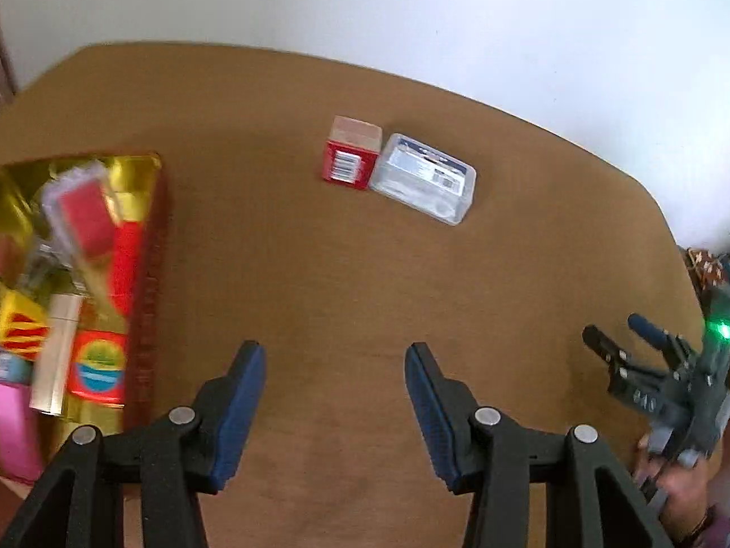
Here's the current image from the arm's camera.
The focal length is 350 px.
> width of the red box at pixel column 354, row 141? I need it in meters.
Approx. 0.043 m
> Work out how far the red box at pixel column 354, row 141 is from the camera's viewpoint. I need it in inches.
Approx. 10.8 in
